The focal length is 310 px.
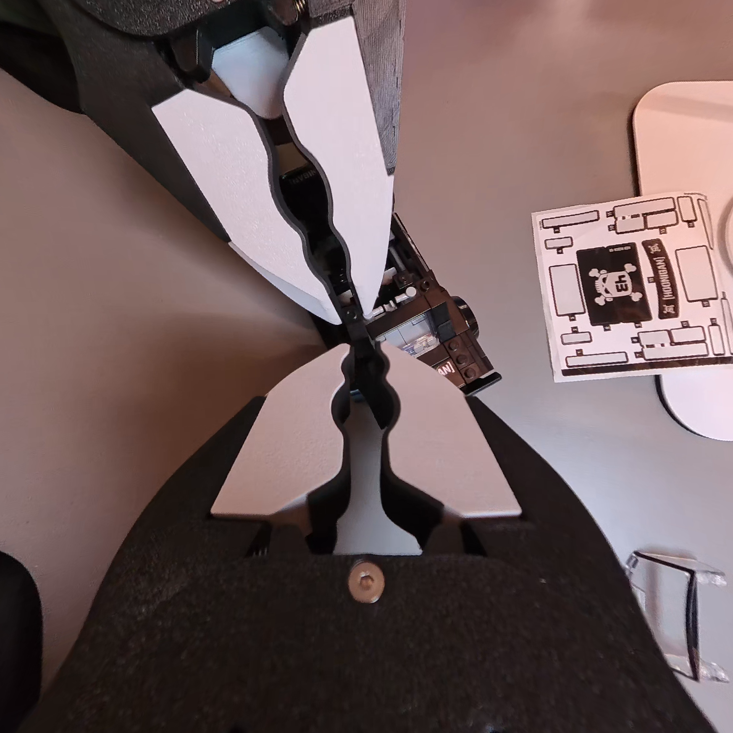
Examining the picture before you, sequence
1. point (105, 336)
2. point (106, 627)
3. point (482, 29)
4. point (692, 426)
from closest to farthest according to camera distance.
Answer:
point (106, 627) → point (692, 426) → point (105, 336) → point (482, 29)

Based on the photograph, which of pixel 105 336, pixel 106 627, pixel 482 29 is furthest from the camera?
pixel 482 29

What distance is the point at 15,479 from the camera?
0.594ft

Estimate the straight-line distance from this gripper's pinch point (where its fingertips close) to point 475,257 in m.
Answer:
0.103

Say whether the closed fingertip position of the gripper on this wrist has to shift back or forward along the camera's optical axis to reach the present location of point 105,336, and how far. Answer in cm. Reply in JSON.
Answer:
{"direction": "forward", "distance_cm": 4.8}

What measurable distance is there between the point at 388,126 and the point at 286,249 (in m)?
0.053

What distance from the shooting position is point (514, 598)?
4.8 centimetres

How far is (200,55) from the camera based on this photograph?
89 mm

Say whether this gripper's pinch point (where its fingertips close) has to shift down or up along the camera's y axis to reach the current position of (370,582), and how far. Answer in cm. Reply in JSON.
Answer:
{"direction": "down", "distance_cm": 4.5}

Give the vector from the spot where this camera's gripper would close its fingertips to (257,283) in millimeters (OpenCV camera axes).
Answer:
(-69, -44, 50)

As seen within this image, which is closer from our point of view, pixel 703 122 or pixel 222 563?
pixel 222 563

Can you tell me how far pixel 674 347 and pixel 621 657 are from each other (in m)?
0.193

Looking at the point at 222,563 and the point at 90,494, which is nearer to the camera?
the point at 222,563

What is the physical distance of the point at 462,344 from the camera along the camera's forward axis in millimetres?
158

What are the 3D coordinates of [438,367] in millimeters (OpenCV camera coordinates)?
(37, 0, 156)

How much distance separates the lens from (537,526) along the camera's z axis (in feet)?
0.200

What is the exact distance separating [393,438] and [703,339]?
7.94 inches

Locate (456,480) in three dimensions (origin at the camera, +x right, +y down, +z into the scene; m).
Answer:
(0.021, 0.026, 0.070)

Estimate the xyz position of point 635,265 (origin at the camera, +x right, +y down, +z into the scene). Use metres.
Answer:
(0.159, -0.060, 0.182)

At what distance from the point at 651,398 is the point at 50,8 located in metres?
0.285

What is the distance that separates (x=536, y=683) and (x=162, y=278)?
9.44 inches

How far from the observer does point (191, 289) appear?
0.195 m

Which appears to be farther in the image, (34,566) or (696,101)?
(696,101)

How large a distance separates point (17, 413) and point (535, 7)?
435 millimetres

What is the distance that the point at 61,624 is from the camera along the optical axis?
0.553ft

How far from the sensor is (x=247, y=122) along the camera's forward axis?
9.6cm

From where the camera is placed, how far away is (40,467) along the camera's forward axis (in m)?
0.182
